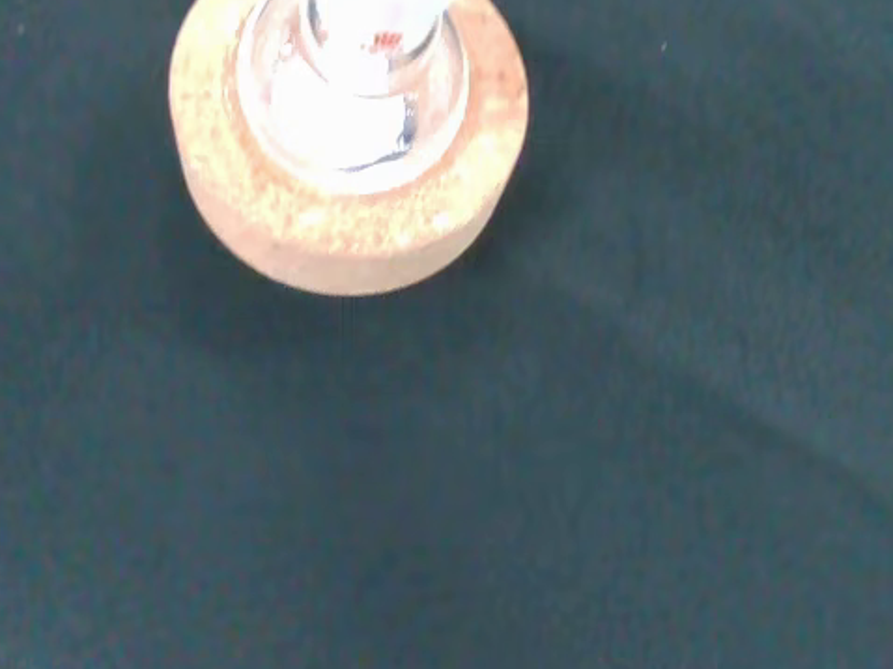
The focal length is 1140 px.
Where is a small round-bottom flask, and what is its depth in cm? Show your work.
Pixel: (352, 55)
Edge pixels: (244, 33), (459, 36)
Span in the image = √((459 - 244)² + (36 - 33)²) = 215 px
Real span ≈ 4.5 cm
Distance from the camera = focal length × real span / span in the image = 1140 × 4.5 / 215 = 23.9 cm
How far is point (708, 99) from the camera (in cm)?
30.0
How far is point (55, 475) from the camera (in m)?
0.242
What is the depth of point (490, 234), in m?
0.277
